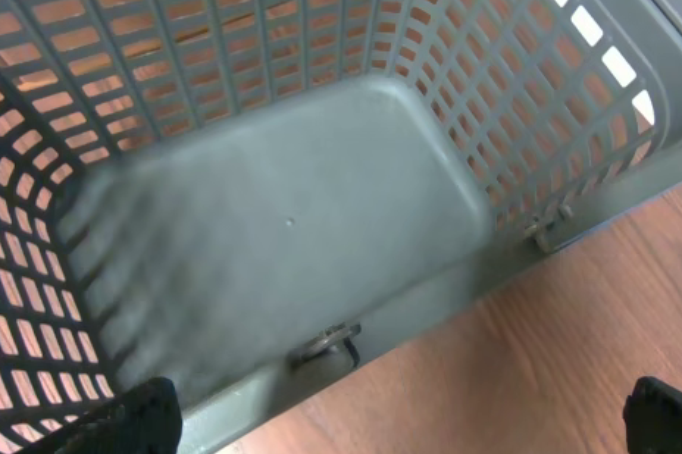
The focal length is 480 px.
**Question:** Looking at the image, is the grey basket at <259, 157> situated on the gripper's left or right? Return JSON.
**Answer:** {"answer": "left"}

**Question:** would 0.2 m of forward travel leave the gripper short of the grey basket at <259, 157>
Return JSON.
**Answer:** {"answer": true}

